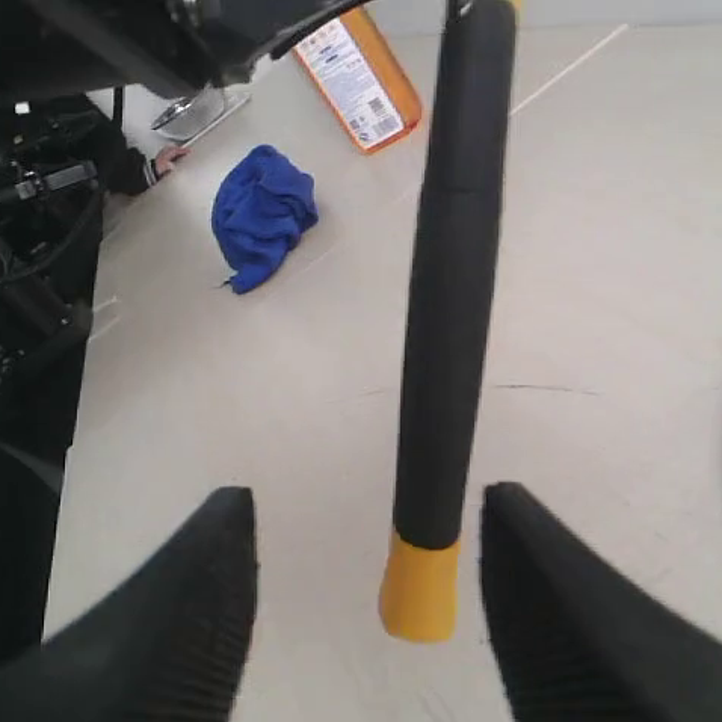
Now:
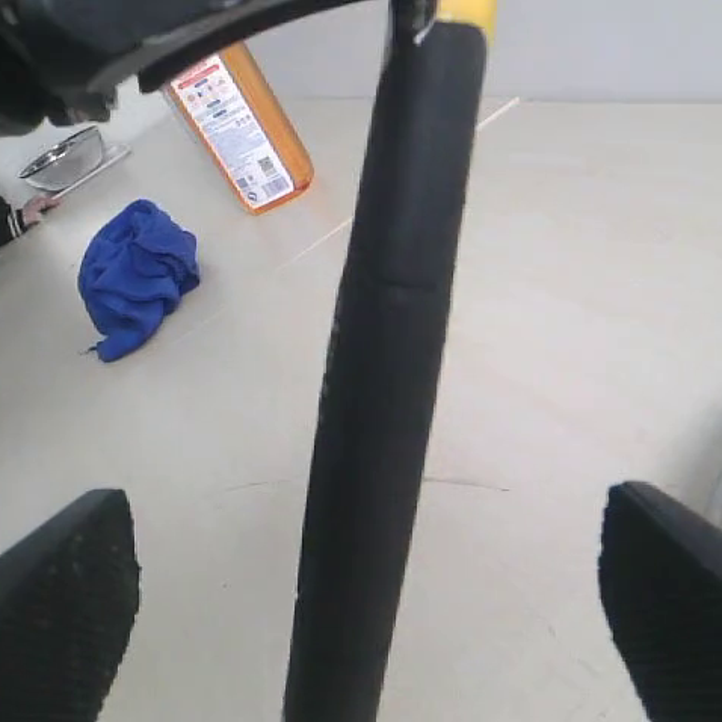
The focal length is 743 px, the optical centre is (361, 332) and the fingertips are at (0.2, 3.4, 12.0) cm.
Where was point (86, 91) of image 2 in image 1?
[240, 66]
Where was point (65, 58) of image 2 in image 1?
[228, 46]
